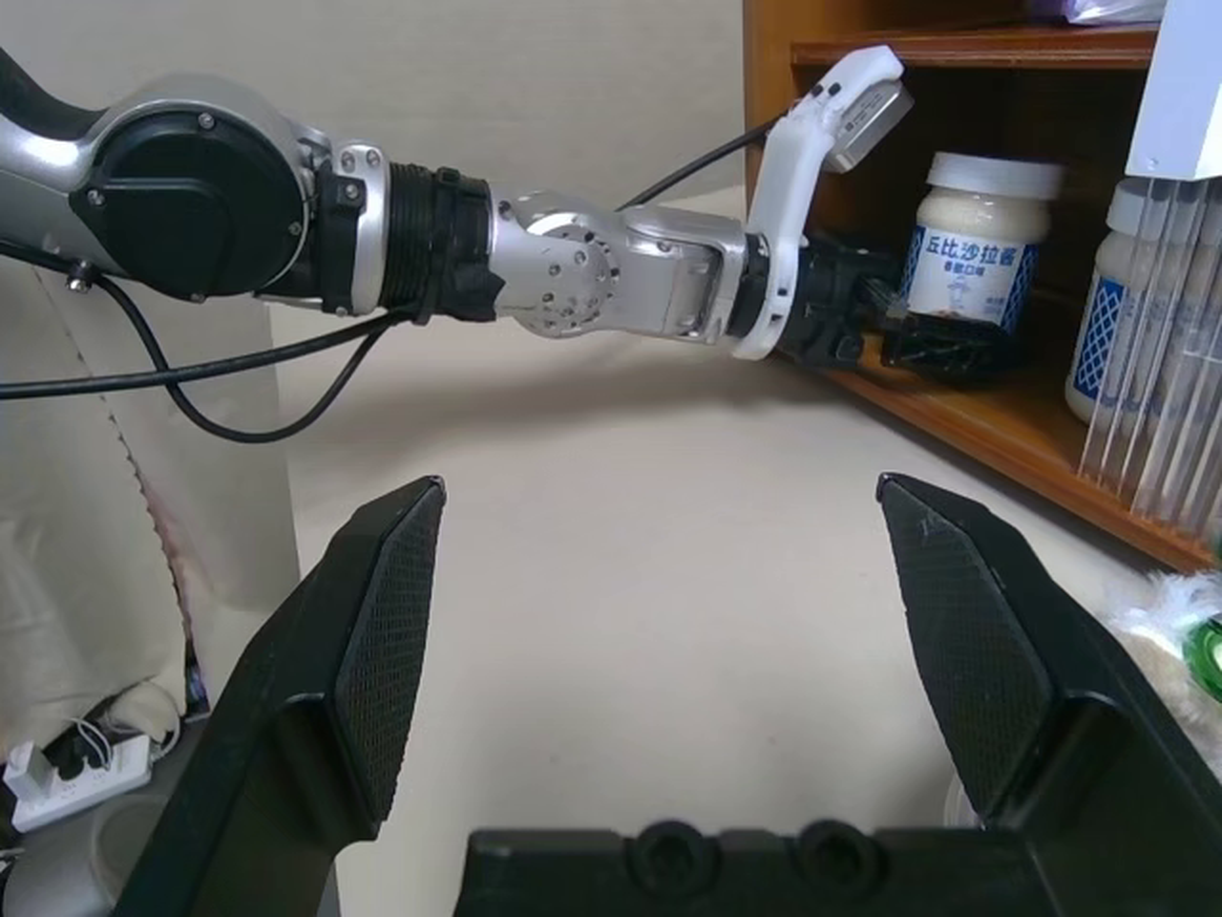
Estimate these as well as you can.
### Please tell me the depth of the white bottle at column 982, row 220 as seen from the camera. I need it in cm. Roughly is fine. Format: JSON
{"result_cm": 30}

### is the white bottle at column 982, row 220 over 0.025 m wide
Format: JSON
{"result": true}

